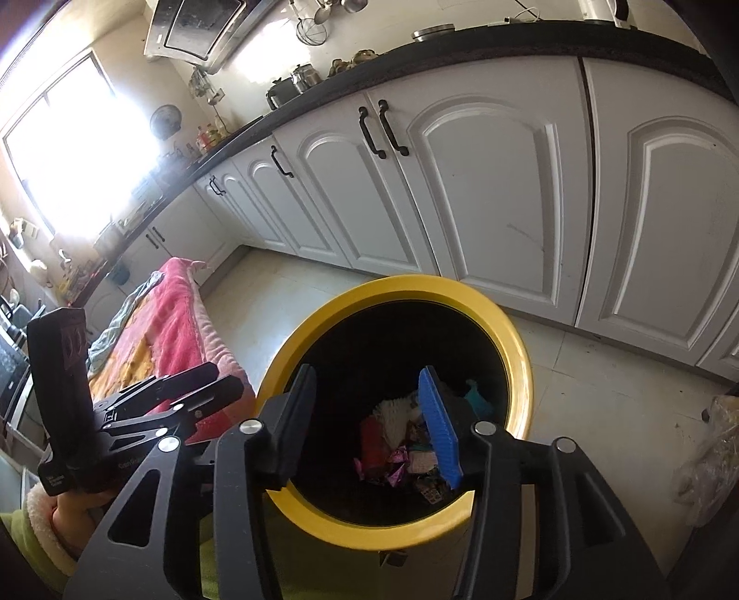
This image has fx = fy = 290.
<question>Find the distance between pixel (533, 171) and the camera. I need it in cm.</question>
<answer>approx. 37.4 cm</answer>
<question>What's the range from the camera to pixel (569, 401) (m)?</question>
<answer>approx. 0.531 m</answer>
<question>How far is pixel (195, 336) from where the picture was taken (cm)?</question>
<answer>approx. 34.6 cm</answer>
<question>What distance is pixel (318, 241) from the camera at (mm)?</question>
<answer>approx. 1105 mm</answer>
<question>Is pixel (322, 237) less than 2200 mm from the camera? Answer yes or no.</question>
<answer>yes</answer>
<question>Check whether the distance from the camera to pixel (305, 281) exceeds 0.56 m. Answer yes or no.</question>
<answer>yes</answer>
